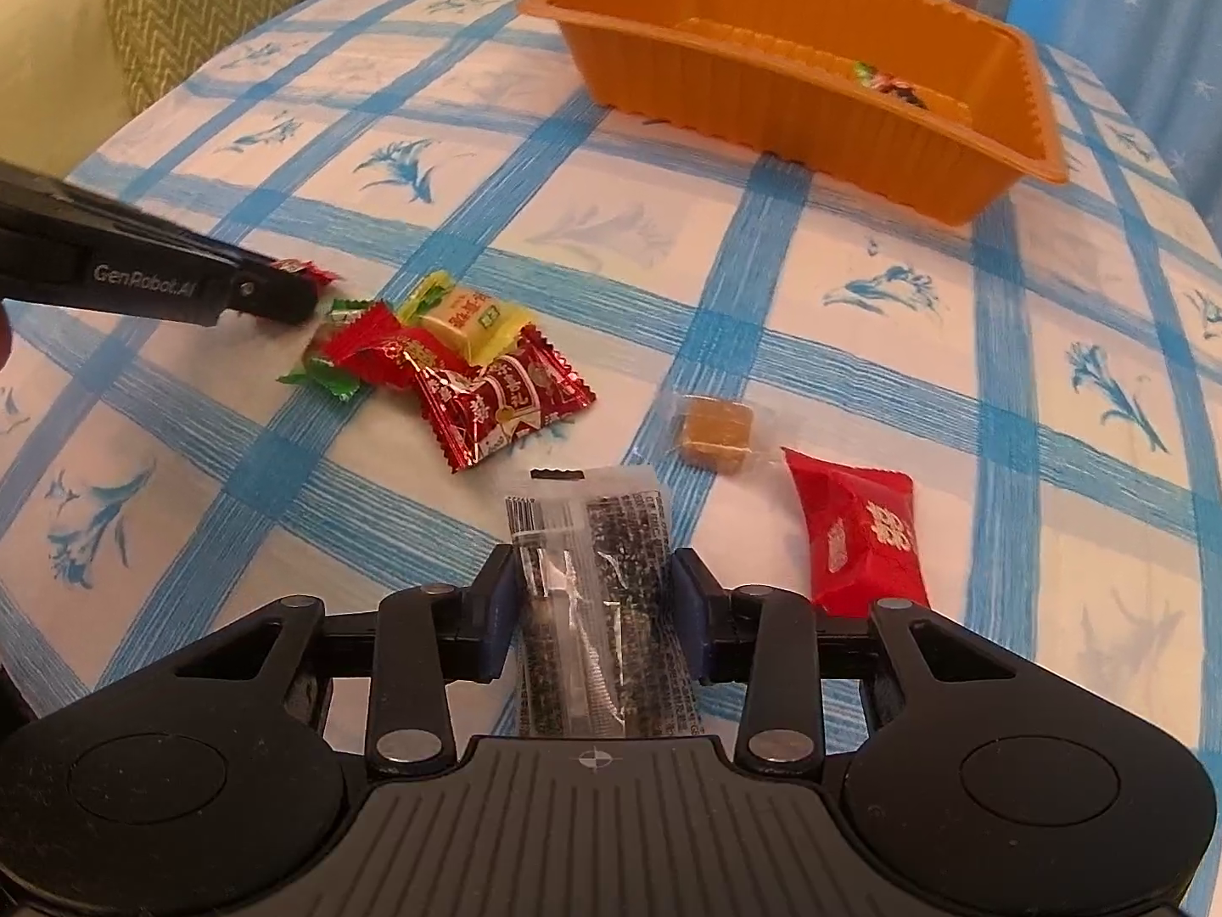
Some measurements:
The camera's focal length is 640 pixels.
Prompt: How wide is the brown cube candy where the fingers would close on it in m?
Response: 0.023

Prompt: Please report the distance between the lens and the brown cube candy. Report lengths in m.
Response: 0.192

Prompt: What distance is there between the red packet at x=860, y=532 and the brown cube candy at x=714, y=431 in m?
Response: 0.057

